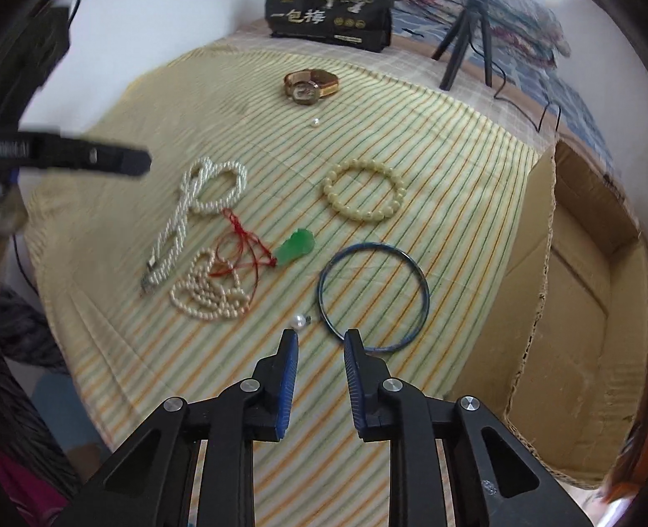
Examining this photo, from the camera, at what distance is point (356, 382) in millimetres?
81

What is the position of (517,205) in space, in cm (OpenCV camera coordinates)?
(19.0, -5.9, 19.4)

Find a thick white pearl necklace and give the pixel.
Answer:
(197, 206)

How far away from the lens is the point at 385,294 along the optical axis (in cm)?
16.5

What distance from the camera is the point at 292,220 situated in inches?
7.34

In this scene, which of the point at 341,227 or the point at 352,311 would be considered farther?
the point at 341,227

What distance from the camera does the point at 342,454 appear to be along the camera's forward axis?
0.410ft

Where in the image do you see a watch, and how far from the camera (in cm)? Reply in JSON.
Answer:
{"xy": [311, 86], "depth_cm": 24.0}

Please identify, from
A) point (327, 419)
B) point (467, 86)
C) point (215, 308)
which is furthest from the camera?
point (467, 86)

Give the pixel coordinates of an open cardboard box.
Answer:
[583,310]

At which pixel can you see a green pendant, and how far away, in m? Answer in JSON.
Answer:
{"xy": [294, 246], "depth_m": 0.178}

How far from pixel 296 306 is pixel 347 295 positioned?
0.034 metres

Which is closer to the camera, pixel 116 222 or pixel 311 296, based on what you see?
pixel 311 296

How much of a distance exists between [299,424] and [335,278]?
9.8 cm

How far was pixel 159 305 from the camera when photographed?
162 mm

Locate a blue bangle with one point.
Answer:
[374, 295]

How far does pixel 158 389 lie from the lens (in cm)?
13.7

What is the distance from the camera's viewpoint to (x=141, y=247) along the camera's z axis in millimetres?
182

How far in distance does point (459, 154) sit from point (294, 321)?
0.223 meters

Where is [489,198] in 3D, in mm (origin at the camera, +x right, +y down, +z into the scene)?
(153, -61, 195)

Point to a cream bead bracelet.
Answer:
(363,189)

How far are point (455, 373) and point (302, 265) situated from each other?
129mm

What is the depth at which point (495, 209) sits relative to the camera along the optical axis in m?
0.190
